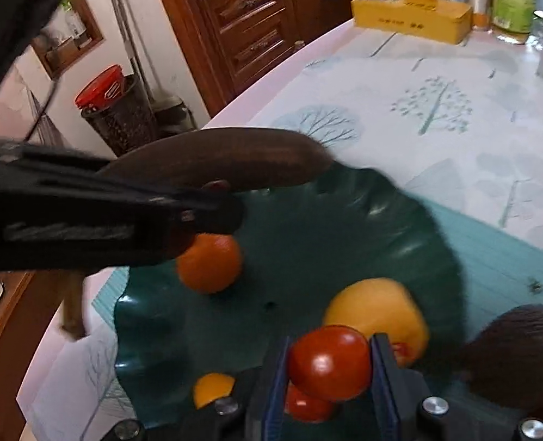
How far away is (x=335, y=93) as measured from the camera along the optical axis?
0.361m

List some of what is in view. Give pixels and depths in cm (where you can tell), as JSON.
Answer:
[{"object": "brown avocado", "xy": [518, 356], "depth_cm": 11.6}, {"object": "yellow-orange fruit", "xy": [382, 309], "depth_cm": 15.2}, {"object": "small yellow fruit", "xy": [213, 388]}, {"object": "yellow box", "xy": [408, 15], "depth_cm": 41.2}, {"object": "small red tomato", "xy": [306, 404]}]

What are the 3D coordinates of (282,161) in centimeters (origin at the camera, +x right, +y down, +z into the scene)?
(0.5, -2.8, 15.9)

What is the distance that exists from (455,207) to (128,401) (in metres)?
0.297

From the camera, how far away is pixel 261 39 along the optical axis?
1329 mm

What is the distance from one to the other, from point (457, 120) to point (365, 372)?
0.954ft

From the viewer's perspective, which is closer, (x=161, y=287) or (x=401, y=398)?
(x=401, y=398)

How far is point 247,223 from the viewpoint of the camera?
264 mm

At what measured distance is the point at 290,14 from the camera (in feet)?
4.552

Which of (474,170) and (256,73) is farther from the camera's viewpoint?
(256,73)

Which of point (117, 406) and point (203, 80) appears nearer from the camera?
point (117, 406)

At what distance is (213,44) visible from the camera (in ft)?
3.519

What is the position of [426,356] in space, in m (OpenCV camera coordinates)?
(0.086, 0.076, 0.161)

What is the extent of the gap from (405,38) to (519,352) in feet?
1.540

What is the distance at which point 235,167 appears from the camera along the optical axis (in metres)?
0.149

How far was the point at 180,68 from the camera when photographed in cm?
117.3

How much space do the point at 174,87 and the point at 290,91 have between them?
108.9 centimetres

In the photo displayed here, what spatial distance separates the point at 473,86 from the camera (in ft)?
1.060
